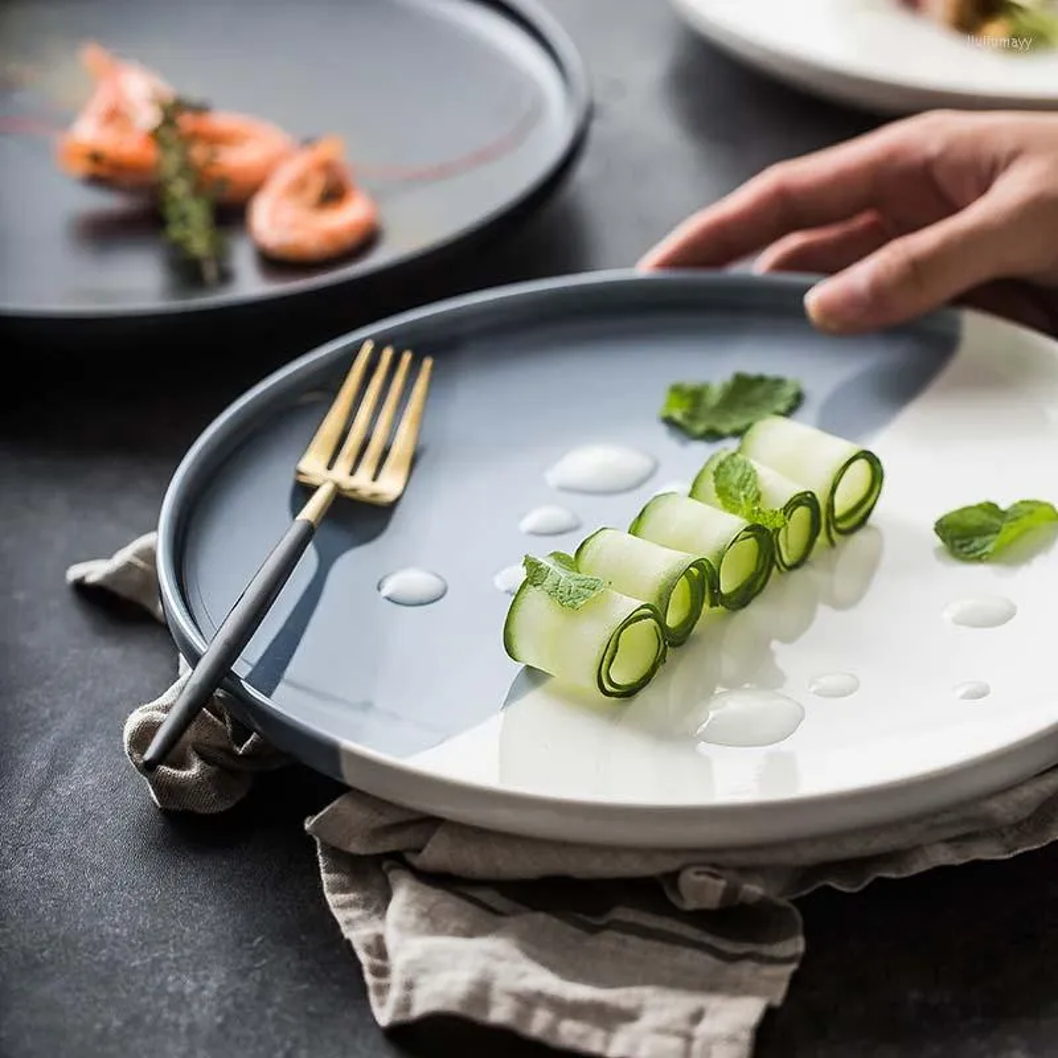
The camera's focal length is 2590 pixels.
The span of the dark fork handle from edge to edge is 0.8 cm.
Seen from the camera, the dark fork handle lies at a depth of 75.6 cm.
